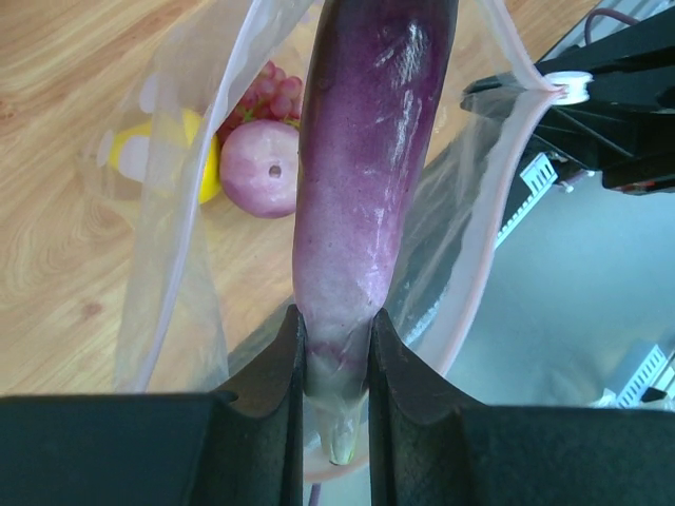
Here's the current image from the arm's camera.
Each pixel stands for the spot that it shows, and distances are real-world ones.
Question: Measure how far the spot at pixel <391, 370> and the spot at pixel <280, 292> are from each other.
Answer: Estimated: 32.8 centimetres.

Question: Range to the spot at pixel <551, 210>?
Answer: I'd say 53.7 centimetres.

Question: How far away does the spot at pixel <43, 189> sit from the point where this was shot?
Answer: 33.4 centimetres from the camera.

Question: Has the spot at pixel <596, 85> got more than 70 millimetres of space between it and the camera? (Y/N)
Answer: Y

